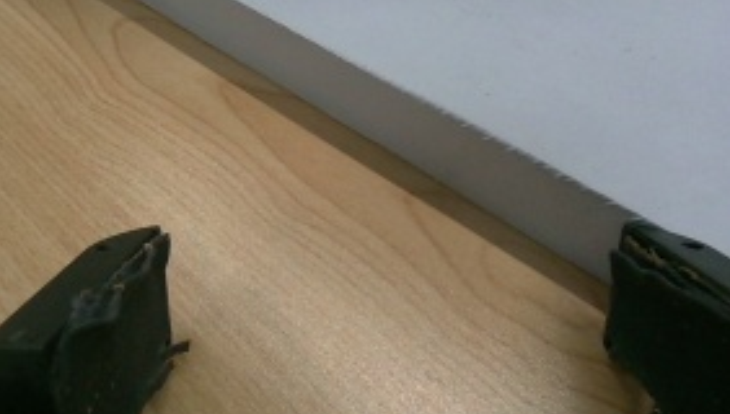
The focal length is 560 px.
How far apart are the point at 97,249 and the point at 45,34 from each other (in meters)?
0.105

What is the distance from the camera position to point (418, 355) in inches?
4.01

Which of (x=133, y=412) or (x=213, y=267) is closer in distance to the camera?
(x=133, y=412)

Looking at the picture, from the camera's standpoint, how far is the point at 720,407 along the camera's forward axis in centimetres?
6.7

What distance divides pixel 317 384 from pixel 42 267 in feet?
0.201

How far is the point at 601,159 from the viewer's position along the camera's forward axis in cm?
10.5

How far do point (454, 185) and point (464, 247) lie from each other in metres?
0.015

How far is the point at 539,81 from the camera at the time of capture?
4.60 inches

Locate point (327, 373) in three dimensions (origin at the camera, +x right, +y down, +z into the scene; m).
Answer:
(-0.007, 0.030, 0.099)

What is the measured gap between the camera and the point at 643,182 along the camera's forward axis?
0.102 m

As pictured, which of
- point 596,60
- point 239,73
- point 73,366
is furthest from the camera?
point 239,73

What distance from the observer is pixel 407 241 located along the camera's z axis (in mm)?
116

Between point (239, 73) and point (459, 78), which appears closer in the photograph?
point (459, 78)

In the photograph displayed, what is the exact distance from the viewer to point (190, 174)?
0.126 meters

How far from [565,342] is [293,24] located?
8.7cm

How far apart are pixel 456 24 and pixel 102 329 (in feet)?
0.320

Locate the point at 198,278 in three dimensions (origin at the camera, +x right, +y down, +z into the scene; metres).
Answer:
(-0.033, 0.014, 0.110)

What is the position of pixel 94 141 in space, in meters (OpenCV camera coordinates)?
(-0.064, -0.016, 0.131)

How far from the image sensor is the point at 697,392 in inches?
2.76

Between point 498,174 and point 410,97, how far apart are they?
23mm

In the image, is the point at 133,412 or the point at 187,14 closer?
the point at 133,412

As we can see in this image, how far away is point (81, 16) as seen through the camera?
0.521 ft

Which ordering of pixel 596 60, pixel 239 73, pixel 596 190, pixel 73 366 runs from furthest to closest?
pixel 239 73, pixel 596 60, pixel 596 190, pixel 73 366
